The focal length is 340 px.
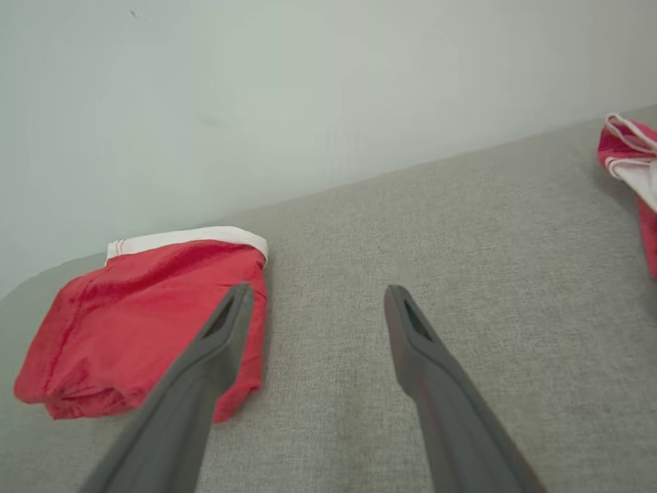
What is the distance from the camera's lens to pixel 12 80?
1.685 ft

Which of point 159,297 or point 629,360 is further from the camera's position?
point 159,297

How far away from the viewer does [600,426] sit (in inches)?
5.22

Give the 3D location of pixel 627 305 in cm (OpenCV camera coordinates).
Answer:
(15.3, 3.0, 16.6)

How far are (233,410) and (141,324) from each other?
8.6 centimetres

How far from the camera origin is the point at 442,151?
1.717ft

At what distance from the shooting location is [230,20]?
1.456 ft

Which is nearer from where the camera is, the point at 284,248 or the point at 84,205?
the point at 284,248

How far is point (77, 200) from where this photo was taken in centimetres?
65.4

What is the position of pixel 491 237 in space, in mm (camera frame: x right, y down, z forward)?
(111, -6, 230)

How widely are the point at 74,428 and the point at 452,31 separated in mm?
561

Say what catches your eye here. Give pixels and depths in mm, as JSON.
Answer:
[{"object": "garment", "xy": [146, 322], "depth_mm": 214}]

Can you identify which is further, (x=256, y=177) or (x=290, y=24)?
(x=256, y=177)

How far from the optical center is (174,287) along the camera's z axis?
9.47 inches

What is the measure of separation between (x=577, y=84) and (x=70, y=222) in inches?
36.70

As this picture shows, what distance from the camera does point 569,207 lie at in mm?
232

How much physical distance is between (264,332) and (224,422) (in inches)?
2.46

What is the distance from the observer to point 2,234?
73.9 cm
